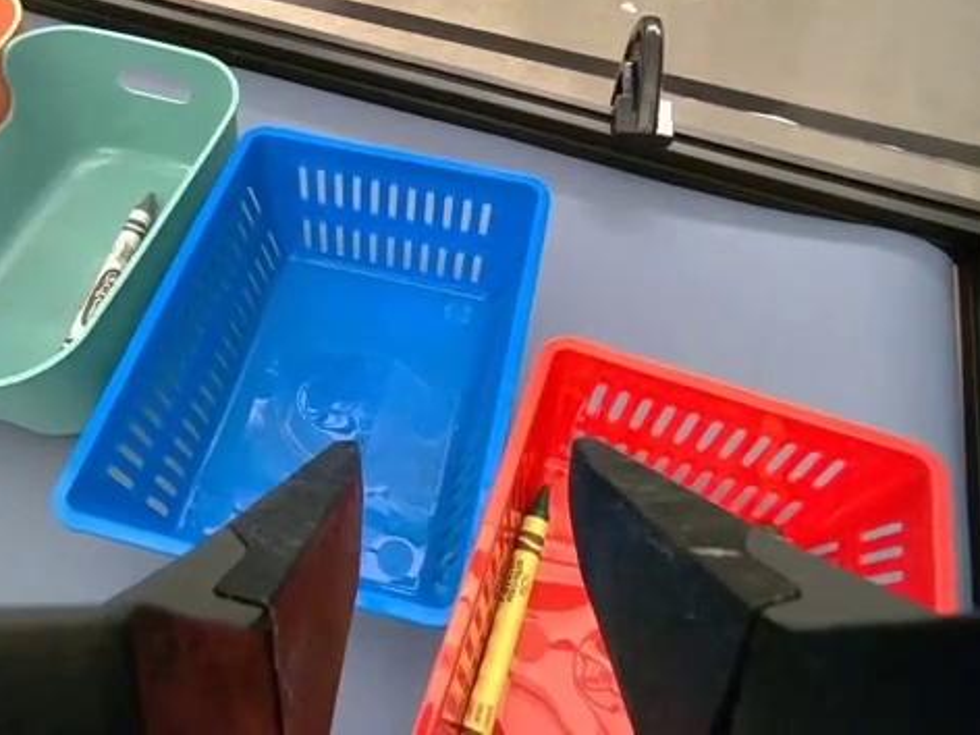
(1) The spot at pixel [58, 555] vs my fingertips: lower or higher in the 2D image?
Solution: lower
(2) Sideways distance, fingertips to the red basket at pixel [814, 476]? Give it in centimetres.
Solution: right 11.1
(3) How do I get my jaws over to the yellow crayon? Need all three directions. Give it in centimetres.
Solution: right 1.3; down 10.1; forward 5.7
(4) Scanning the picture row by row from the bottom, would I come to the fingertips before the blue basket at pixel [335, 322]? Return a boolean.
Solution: true
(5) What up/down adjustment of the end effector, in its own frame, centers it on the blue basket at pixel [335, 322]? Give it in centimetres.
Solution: down 2.5
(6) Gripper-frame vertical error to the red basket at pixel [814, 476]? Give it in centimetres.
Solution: down 4.8
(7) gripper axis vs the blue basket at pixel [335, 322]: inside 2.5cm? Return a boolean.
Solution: false
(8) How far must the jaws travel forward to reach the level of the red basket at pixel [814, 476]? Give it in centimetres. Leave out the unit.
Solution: 8.1
